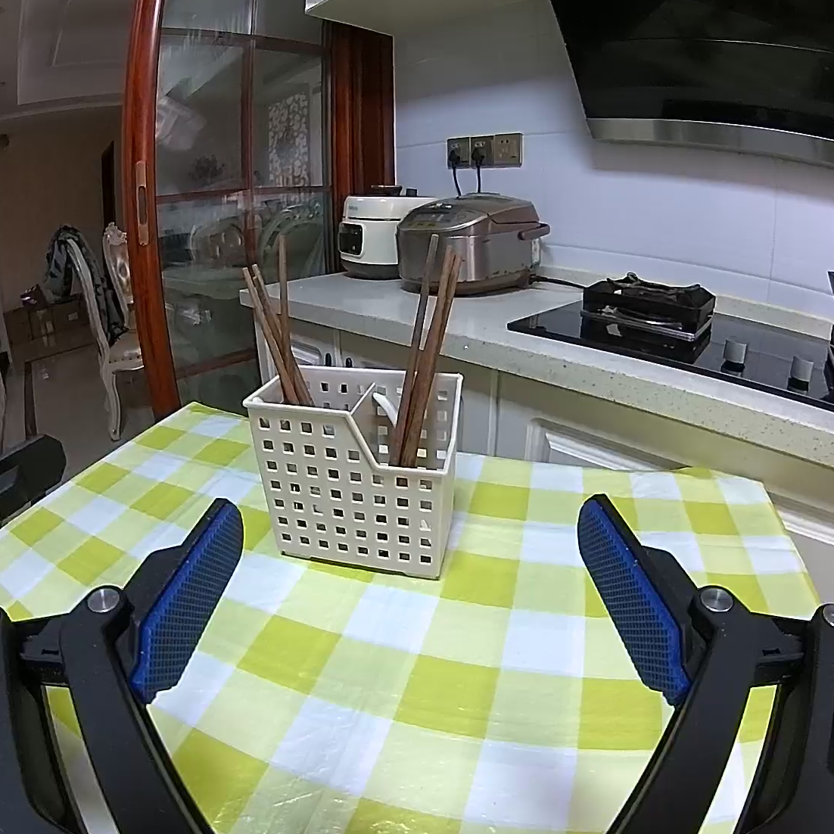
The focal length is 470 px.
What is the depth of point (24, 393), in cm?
269.8
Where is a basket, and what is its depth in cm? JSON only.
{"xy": [338, 503], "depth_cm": 33.9}
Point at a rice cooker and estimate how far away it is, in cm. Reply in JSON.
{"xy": [371, 216], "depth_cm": 114.5}
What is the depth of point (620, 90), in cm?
77.4
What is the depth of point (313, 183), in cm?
143.7
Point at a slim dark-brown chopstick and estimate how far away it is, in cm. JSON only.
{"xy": [422, 309], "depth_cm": 35.1}
